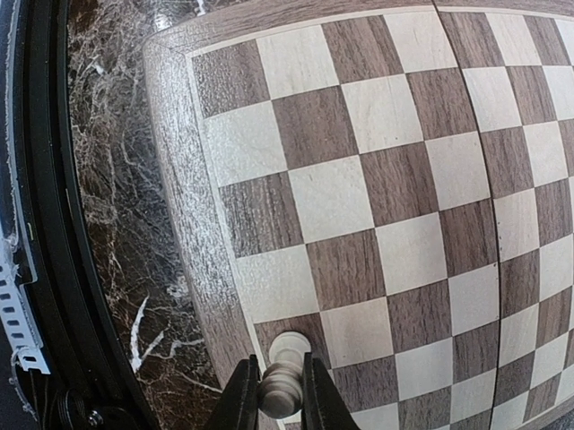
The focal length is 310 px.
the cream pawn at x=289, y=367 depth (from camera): 88 millimeters
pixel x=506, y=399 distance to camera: 123 millimeters
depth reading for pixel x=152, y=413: 167 millimeters
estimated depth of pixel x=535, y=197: 114 millimeters
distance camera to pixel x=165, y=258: 156 millimeters
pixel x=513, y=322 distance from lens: 119 millimeters
